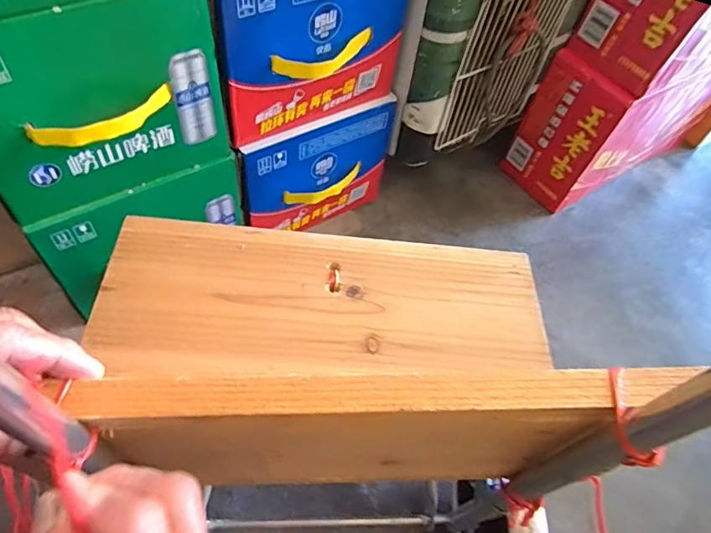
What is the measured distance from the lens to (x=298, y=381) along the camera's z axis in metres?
0.213

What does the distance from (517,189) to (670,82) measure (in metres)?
0.240

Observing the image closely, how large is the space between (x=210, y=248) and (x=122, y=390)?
0.717 ft

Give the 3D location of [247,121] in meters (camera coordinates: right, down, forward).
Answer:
(-0.108, -0.145, 0.491)

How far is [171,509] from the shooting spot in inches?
6.75

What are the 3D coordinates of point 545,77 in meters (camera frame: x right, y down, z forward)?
(0.255, -0.255, 0.685)

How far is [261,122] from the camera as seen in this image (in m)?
0.505

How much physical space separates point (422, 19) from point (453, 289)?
0.292m

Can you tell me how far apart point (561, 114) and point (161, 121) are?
52.0cm

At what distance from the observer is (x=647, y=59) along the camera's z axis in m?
0.584

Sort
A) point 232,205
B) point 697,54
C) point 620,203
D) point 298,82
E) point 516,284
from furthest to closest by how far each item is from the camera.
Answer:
point 620,203 → point 697,54 → point 232,205 → point 298,82 → point 516,284

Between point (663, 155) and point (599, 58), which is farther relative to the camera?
point (663, 155)

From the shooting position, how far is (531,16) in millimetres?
547

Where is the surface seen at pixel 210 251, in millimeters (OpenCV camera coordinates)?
(-121, -12, 409)

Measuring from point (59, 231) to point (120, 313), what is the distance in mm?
140

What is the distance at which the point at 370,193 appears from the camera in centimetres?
70.5

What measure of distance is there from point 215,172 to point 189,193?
0.034 metres

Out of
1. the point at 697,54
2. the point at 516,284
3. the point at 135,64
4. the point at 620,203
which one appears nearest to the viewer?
the point at 135,64

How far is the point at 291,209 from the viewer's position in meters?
0.628

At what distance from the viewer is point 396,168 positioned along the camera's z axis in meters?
0.781

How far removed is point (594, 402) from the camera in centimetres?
21.4

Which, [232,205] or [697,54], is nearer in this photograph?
[232,205]

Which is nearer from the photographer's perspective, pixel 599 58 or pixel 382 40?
pixel 382 40
